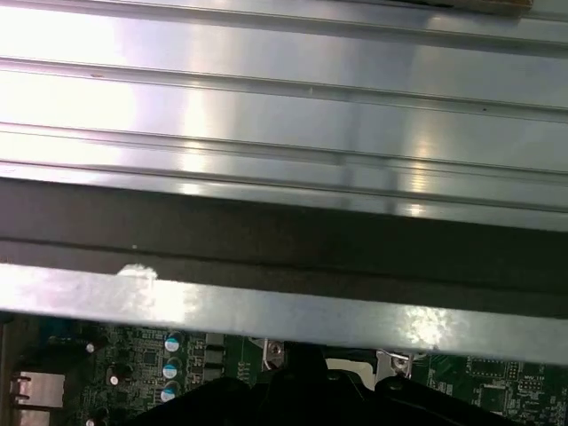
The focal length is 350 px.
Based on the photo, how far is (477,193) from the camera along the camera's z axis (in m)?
0.222

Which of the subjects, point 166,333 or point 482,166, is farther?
point 482,166

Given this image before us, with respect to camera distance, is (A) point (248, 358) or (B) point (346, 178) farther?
(B) point (346, 178)

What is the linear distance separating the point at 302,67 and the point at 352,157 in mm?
65

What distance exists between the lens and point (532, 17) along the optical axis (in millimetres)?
218

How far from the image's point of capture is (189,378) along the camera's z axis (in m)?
0.202

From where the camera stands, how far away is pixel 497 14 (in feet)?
0.718

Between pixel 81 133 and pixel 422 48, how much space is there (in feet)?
0.721

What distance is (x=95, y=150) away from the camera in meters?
0.217

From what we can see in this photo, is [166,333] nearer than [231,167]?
Yes

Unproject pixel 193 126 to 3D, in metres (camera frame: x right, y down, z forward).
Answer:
(-0.057, -0.057, 0.219)

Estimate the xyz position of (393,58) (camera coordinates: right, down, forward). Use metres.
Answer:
(0.069, -0.100, 0.219)

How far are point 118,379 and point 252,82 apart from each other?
19.2cm

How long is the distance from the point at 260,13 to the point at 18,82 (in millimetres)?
153

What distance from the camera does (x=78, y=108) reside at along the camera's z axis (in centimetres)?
21.4

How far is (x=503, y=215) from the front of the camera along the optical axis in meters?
0.222

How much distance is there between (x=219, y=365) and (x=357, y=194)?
13.1cm

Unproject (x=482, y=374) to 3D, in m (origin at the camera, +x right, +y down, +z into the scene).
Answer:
(0.116, 0.092, 0.202)

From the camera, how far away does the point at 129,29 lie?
8.44 inches

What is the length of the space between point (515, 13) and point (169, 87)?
0.727 ft

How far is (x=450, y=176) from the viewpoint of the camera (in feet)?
0.732
